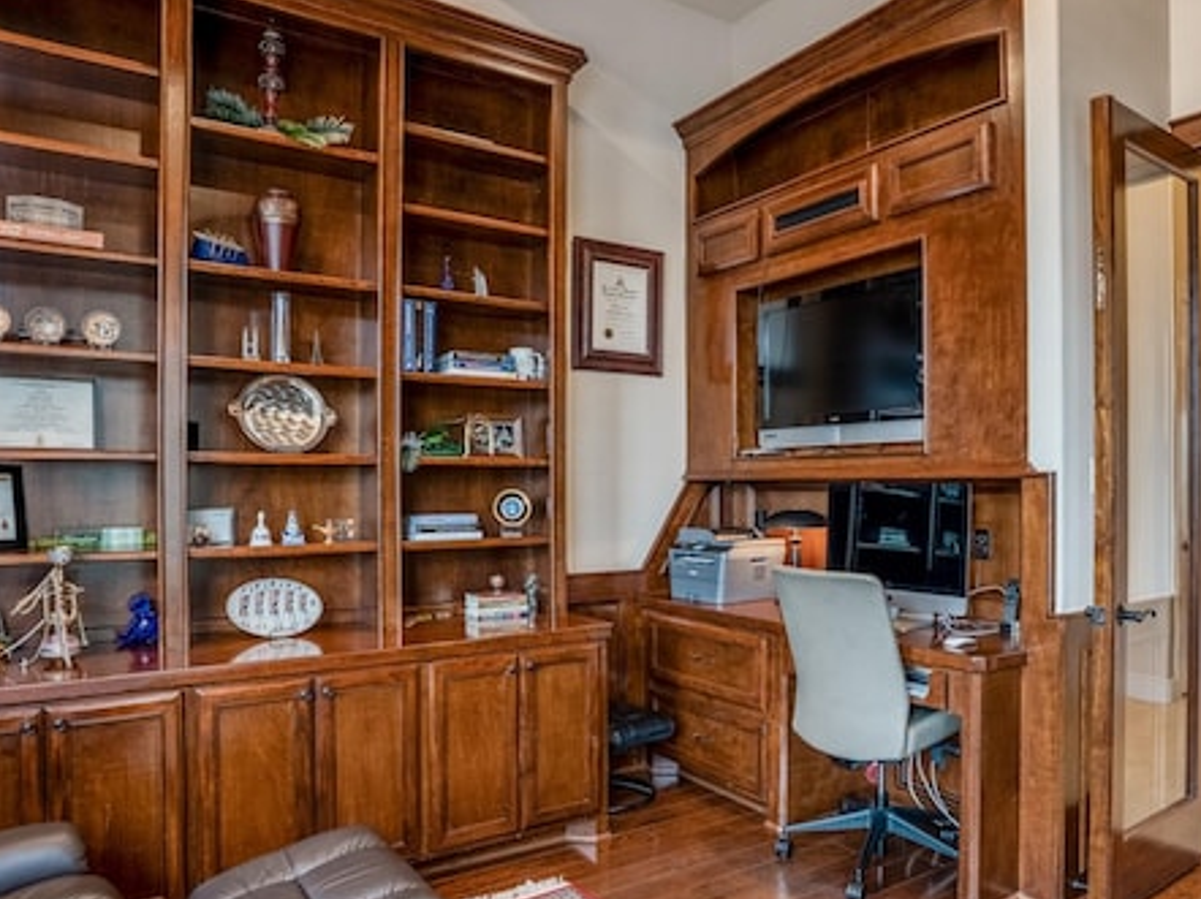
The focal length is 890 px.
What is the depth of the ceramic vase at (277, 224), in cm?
301.2
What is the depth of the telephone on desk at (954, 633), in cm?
304.3
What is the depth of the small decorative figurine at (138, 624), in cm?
278.3
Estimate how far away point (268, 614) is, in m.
2.98
